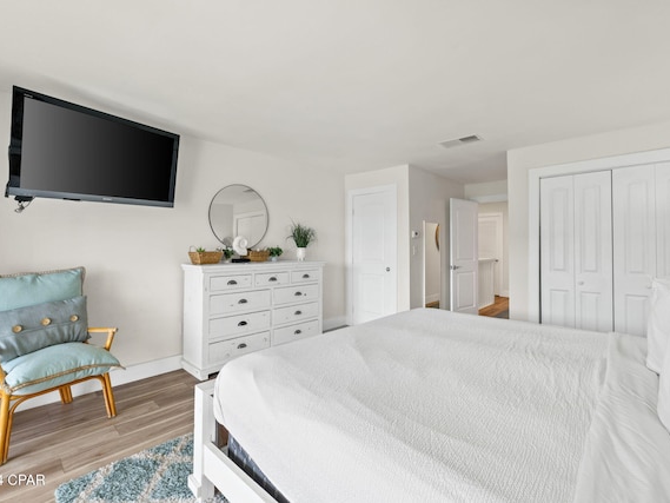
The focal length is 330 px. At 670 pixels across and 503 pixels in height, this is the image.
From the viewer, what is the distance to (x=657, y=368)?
4.26 feet

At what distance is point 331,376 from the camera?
1.38 meters

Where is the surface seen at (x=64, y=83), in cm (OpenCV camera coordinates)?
(-184, -115, 225)

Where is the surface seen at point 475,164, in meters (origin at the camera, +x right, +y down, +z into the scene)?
(1.87, -1.16, 4.37)

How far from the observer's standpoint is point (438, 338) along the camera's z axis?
6.19 feet

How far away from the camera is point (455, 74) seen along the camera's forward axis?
2.12 metres

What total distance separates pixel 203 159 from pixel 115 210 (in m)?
0.98

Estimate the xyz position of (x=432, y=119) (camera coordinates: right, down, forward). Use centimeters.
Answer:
(85, -115, 286)

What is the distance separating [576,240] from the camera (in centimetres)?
335

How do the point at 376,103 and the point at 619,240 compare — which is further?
the point at 619,240

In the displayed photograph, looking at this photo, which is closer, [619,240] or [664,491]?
[664,491]

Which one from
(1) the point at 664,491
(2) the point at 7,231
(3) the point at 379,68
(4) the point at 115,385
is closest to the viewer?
(1) the point at 664,491

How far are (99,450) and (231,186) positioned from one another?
2.58 metres

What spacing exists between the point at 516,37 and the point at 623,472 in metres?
1.94

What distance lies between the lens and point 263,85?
7.46 feet

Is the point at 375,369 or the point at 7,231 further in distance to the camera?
the point at 7,231

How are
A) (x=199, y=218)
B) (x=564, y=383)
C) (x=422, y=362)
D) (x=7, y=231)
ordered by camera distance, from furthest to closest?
(x=199, y=218)
(x=7, y=231)
(x=422, y=362)
(x=564, y=383)

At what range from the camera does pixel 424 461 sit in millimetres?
836

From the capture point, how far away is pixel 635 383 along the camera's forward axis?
1.20 metres

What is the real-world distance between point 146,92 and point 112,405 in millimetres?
2266

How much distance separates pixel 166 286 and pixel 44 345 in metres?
1.11

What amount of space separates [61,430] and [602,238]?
475cm

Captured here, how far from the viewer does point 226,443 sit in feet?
5.24
